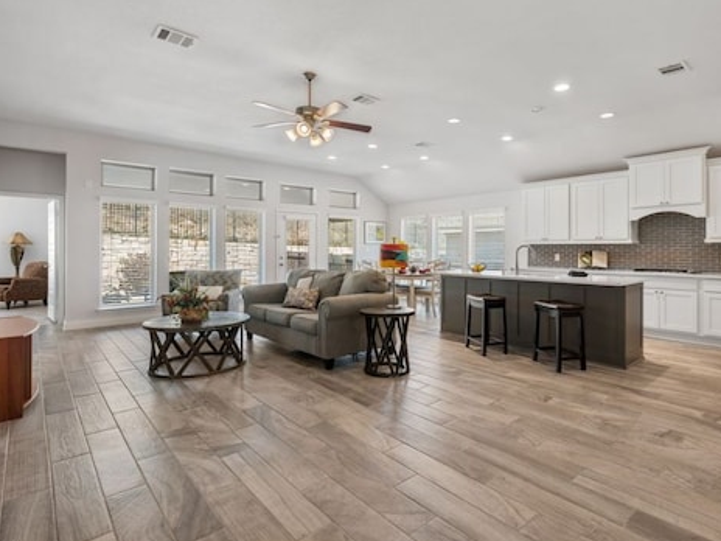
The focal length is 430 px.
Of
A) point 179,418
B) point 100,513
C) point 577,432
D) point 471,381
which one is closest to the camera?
point 100,513

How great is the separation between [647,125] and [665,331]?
2722mm

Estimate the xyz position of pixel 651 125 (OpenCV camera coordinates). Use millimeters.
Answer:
(3663, -1823, 4914)

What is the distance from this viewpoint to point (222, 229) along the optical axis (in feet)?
26.5

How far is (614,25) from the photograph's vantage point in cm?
292

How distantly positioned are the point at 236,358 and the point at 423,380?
199 cm

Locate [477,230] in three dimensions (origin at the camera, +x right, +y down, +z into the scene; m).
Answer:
(2.53, -0.85, 8.86)

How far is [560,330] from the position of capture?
4008 mm

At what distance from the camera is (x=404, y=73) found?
4037mm

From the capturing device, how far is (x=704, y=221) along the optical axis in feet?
17.2

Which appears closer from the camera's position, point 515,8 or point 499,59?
point 515,8

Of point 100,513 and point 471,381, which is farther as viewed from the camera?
point 471,381

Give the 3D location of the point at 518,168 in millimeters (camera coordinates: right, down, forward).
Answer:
(2793, -1794, 7180)

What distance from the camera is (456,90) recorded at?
4408 millimetres

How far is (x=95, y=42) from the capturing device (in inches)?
148

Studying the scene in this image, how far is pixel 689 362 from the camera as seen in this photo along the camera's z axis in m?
4.22

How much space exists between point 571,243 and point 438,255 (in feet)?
11.5

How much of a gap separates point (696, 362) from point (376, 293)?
3489mm

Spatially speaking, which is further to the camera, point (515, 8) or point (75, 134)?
point (75, 134)

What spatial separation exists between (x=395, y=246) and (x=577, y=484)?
122 inches

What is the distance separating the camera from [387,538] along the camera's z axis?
182 cm

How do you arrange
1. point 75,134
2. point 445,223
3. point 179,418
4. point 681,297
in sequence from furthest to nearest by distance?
point 445,223 → point 75,134 → point 681,297 → point 179,418

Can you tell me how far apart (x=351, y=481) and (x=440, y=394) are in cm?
145
